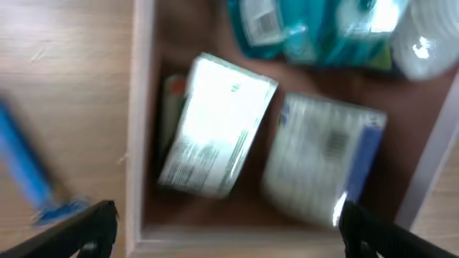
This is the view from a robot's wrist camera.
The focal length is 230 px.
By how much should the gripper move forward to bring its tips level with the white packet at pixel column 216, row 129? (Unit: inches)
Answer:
Approximately 2.6 in.
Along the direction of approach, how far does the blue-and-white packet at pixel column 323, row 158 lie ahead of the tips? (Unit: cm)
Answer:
7.0 cm or so.
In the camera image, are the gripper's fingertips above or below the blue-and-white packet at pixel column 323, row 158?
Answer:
The gripper's fingertips appear below the blue-and-white packet at pixel column 323, row 158 in the camera image.
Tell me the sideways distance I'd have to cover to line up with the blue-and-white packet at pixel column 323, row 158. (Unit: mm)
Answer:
Estimate: 68 mm to the right.
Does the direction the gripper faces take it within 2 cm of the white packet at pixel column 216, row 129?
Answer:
Yep.
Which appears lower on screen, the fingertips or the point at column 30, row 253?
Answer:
The point at column 30, row 253 is lower in the photo.
